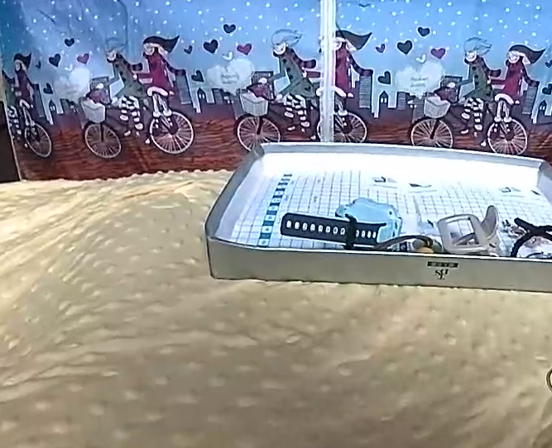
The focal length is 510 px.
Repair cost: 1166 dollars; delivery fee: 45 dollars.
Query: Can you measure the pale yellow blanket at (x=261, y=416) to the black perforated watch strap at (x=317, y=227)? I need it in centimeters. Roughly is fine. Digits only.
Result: 15
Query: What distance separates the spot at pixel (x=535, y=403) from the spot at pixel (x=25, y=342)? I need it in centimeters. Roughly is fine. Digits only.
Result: 34
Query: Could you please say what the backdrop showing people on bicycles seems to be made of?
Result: It seems to be made of printed fabric.
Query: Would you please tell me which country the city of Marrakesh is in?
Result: Marrakesh is in Morocco.
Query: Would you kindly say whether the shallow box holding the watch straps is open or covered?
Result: Open at the top.
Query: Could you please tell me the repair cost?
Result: 1166 dollars
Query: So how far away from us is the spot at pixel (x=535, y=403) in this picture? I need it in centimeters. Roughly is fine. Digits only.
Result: 26
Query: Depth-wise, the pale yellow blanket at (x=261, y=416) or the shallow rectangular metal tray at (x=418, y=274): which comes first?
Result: pale yellow blanket
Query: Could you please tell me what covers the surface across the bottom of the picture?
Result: It is a pale yellow blanket or cloth with a dotted texture.
